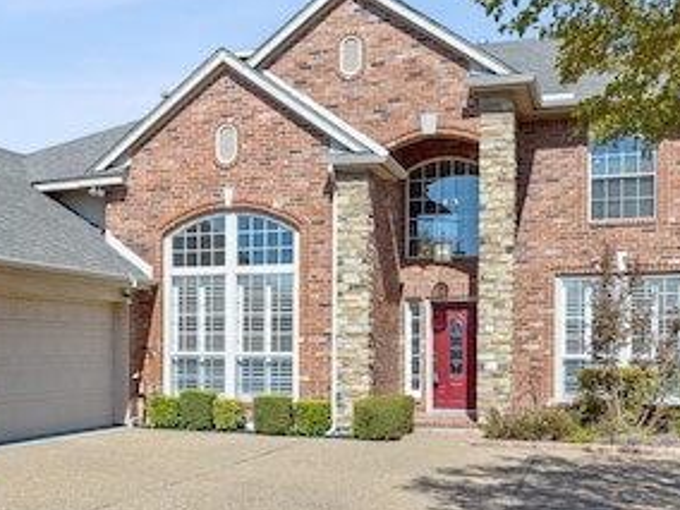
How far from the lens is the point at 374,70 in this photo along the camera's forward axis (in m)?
19.3

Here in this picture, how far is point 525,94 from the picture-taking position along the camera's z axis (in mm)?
18302

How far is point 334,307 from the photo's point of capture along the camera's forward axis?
17.2 meters

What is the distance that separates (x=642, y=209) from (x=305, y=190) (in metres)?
6.50

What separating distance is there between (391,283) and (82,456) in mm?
7782

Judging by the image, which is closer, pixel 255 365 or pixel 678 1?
pixel 678 1

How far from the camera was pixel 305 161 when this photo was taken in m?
17.6

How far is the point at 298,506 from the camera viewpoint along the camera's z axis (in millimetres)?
10199

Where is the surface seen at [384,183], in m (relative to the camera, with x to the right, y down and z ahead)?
(0.79, -1.35, 18.44)

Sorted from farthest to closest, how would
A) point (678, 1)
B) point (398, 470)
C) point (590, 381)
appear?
point (590, 381) > point (398, 470) > point (678, 1)

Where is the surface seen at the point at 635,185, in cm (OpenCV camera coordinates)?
(550, -131, 1927)

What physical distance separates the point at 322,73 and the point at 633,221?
6.60 meters

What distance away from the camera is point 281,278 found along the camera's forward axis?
697 inches

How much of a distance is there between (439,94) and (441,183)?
2189 mm

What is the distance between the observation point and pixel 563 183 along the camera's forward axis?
1951cm

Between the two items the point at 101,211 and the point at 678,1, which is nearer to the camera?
the point at 678,1

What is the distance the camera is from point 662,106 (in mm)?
9159

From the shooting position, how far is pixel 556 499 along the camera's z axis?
1122cm

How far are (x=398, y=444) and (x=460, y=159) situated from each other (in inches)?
263

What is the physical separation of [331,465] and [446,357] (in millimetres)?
7439

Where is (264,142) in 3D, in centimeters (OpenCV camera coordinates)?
(-141, -207, 1778)

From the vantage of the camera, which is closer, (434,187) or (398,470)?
(398,470)

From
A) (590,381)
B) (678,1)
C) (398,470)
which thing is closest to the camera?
(678,1)
